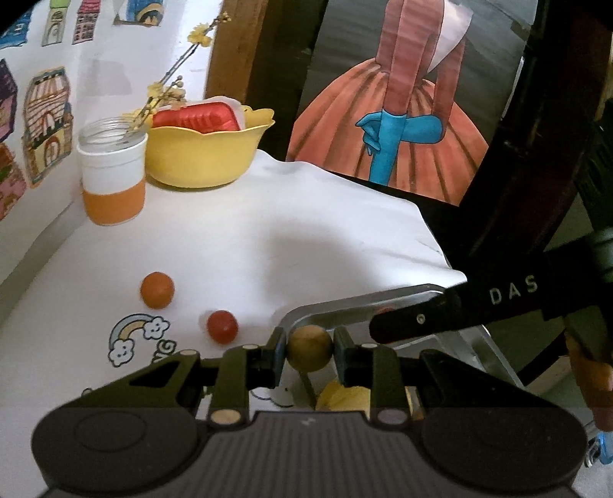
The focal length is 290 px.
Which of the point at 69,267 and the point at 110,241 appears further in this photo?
the point at 110,241

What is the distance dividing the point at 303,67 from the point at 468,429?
74.5 cm

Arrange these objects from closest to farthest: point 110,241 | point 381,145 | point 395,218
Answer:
point 110,241
point 395,218
point 381,145

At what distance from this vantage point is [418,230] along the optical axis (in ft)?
1.44

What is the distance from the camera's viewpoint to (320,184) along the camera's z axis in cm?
47.0

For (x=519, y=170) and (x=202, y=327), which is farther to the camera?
(x=519, y=170)

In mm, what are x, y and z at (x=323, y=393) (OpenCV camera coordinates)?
(9, 74, 153)

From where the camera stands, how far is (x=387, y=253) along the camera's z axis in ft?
1.18

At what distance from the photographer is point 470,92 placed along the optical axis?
60.5 centimetres

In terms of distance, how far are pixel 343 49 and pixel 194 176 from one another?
52.3 cm

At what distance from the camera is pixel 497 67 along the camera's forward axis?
1.775 ft

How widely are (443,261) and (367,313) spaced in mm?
204

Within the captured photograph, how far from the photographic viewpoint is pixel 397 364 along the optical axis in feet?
0.29

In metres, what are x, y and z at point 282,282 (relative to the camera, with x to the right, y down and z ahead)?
(-0.026, 0.016, 0.272)

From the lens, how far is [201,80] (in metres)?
0.41

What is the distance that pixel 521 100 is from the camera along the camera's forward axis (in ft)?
1.96

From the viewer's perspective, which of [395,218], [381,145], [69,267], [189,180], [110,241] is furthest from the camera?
[381,145]

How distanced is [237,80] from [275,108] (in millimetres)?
247

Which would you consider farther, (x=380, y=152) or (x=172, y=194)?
(x=380, y=152)

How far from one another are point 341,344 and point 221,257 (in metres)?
0.19

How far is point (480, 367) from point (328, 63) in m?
0.70

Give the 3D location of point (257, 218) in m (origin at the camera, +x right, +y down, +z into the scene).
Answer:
(-0.063, -0.059, 0.346)

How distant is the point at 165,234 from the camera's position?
0.28 metres
